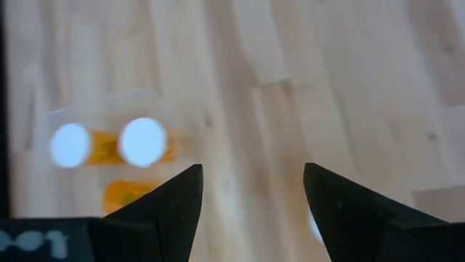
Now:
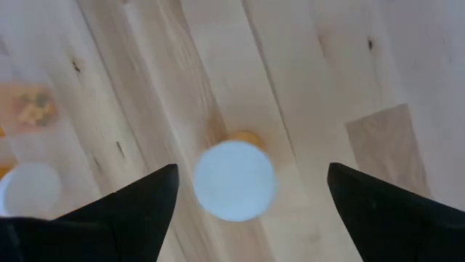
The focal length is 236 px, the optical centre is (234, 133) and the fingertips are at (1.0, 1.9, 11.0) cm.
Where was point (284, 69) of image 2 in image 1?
[364, 144]
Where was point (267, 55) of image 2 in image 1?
[352, 132]
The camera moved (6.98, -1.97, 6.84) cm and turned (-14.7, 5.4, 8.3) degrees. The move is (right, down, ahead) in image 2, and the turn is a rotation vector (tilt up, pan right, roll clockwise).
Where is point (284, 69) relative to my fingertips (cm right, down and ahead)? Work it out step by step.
Same point in image 1: (364, 144)
Lens distortion: small
With the camera's turn undone = (364, 144) rotated by (14.7, -5.4, -8.3) degrees = (336, 67)
Shift in x = 336 - 284 = 52 px
Pixels from centre = 336 - 234 = 102 px
Depth = (focal length * move right - pixels from centre * move ahead) / shift = (236 * 6.98 - 102 * 6.84) / 52 = (1647.28 - 697.68) / 52 = 949.6 / 52 = 18.3 cm
Right of the camera = (x - centre x) * depth / focal length = (284 - 234) * 18.3 / 236 = 3.9 cm
Down from the camera = (y - centre y) * depth / focal length = (69 - 133) * 18.3 / 236 = -5.0 cm
From the fingertips = (right, down, depth) - fingertips = (3.9, -5.0, 18.3) - (1.0, 1.9, 11.0) = (2.9, -6.9, 7.3) cm
If I closed now, would that point be between the fingertips? no
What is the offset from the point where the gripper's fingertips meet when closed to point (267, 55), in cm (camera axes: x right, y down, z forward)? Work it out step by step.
Same point in image 1: (352, 132)
Lens distortion: small
With the camera's turn undone = (352, 132) rotated by (14.7, -5.4, -8.3) degrees = (324, 56)
Shift in x = 324 - 267 = 57 px
Pixels from centre = 324 - 234 = 90 px
Depth = (focal length * move right - pixels from centre * move ahead) / shift = (236 * 6.98 - 90 * 6.84) / 57 = (1647.28 - 615.6) / 57 = 1031.68 / 57 = 18.1 cm
Right of the camera = (x - centre x) * depth / focal length = (267 - 234) * 18.1 / 236 = 2.5 cm
Down from the camera = (y - centre y) * depth / focal length = (55 - 133) * 18.1 / 236 = -6.0 cm
From the fingertips = (right, down, depth) - fingertips = (2.5, -6.0, 18.1) - (1.0, 1.9, 11.0) = (1.5, -7.9, 7.1) cm
If I closed now, would that point be between the fingertips? no
